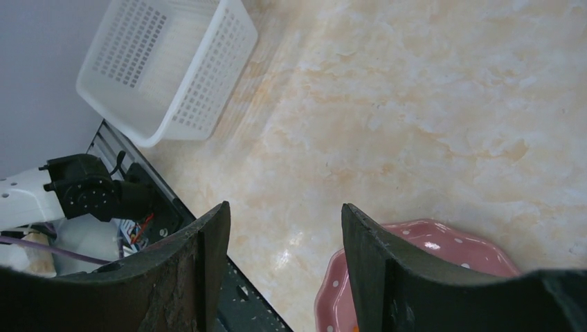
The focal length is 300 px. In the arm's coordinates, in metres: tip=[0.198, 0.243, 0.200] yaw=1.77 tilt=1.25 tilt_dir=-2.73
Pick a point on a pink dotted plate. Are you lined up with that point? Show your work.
Pink dotted plate: pixel (463, 249)
Going straight down, the gripper lands at: (388, 239)
Gap right in the image: about 0.067 m
Gap up in the image: about -0.012 m
Image right, in the arm's axes = (cos(yaw), sin(yaw)) = (cos(1.77), sin(1.77)) = (-0.198, 0.980)
Image up, in the arm's axes = (-sin(yaw), cos(yaw)) = (-0.980, -0.198)
Move = gap right * image right + gap up * image up = 0.067 * (-0.198, 0.980) + (-0.012) * (-0.980, -0.198) = (-0.002, 0.068) m
Target = tip + move = (0.198, 0.243) + (-0.002, 0.068) = (0.196, 0.311) m
Distance to move = sqrt((-0.002)^2 + 0.068^2) = 0.068 m
Lined up (within 0.02 m)? 0.068 >= 0.02, so no
